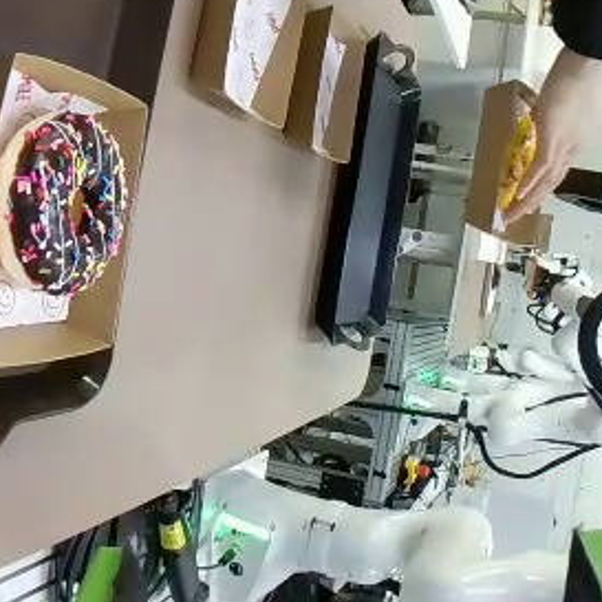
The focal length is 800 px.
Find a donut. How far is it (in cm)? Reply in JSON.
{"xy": [58, 195], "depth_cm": 37.0}
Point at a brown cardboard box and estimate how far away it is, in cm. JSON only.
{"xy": [323, 25], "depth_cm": 72.9}
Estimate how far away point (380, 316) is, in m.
1.19
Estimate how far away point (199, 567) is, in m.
1.03
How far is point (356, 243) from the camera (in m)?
1.03
